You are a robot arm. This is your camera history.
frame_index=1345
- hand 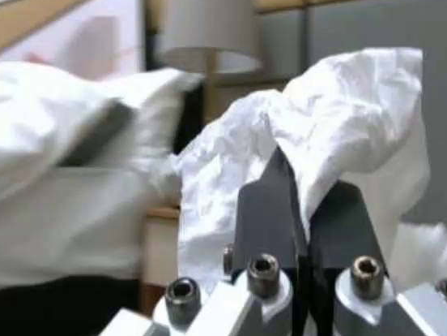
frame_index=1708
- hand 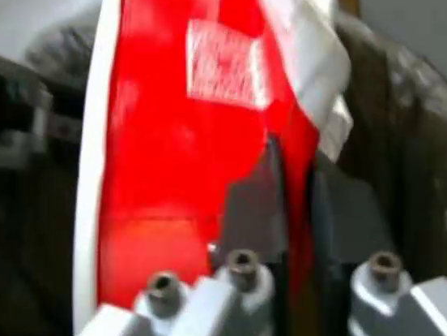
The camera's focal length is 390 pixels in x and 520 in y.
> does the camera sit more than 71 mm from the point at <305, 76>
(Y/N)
Y
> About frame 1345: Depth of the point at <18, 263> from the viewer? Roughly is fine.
Roughly 867 mm.
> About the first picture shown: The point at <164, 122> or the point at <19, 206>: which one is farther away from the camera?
The point at <164, 122> is more distant.
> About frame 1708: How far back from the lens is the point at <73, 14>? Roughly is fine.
Approximately 785 mm.
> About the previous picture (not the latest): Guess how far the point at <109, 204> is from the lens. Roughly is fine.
The camera is 1065 mm from the point at <109, 204>.
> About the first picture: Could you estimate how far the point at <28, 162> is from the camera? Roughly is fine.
Looks like 873 mm.
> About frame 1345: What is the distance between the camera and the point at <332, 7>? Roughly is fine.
About 1138 mm.
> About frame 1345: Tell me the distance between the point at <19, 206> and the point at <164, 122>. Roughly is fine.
It comes to 518 mm.
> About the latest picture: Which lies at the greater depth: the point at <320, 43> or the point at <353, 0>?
Looks like the point at <353, 0>.
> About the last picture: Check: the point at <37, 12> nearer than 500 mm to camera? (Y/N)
N
